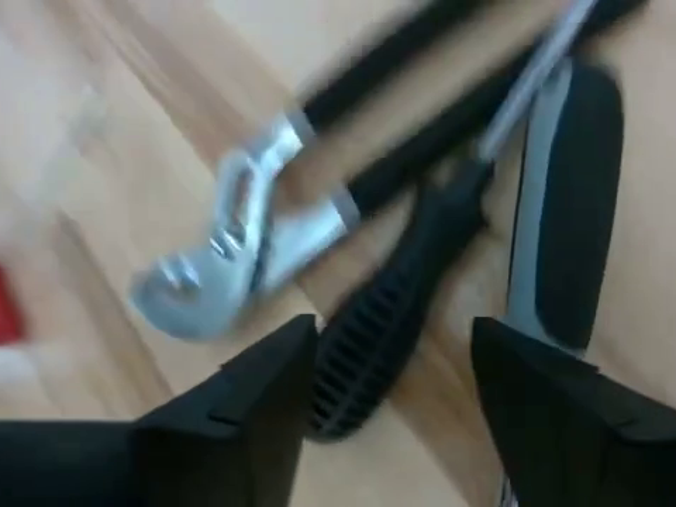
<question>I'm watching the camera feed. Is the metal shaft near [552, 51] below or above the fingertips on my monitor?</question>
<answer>The metal shaft near [552, 51] appears above the fingertips in the image.</answer>
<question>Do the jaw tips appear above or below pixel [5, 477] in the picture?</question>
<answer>The jaw tips appear above pixel [5, 477] in the picture.</answer>
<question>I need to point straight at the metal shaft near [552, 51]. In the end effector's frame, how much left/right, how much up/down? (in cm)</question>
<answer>You'd move 4.6 centimeters to the right and 6.7 centimeters up.</answer>
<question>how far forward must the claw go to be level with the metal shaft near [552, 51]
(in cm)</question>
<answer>Estimated 4.4 centimeters.</answer>
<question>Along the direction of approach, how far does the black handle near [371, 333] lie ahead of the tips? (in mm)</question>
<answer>It's 20 millimeters.</answer>
